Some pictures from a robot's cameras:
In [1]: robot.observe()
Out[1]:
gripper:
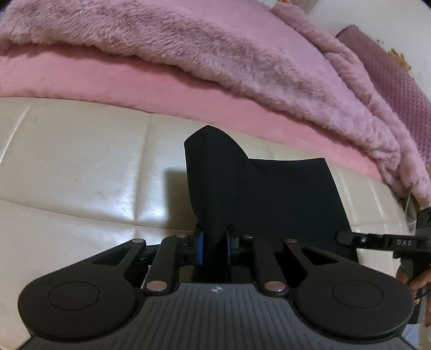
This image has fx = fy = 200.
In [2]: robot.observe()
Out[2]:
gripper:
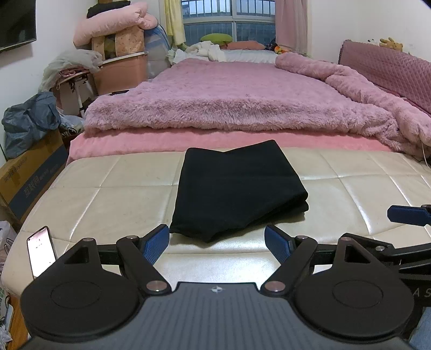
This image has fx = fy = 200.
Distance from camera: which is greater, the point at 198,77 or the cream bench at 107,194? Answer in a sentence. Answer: It's the point at 198,77.
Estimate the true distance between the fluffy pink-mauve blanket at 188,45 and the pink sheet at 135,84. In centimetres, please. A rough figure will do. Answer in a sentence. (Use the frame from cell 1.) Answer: That's roughly 10cm.
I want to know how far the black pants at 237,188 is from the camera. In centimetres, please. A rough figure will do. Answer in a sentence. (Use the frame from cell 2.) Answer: I'd say 35cm.
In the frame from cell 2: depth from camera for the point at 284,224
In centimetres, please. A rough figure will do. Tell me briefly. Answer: Maybe 30cm.
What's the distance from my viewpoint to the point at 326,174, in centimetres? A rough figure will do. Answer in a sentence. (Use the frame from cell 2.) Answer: It's 41cm away.
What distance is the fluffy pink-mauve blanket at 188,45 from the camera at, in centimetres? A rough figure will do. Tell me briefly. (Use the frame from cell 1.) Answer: Depth: 24cm.
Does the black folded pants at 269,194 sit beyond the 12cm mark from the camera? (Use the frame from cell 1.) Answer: yes
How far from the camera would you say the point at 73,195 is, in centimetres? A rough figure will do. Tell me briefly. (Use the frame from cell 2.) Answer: 38cm, roughly.
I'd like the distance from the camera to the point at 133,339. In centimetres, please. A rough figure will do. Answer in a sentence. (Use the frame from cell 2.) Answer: I'd estimate 4cm.
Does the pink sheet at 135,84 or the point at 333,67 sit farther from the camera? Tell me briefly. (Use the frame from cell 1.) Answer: The point at 333,67.
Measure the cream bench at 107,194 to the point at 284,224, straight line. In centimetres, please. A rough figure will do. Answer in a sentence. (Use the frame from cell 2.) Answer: I get 35cm.
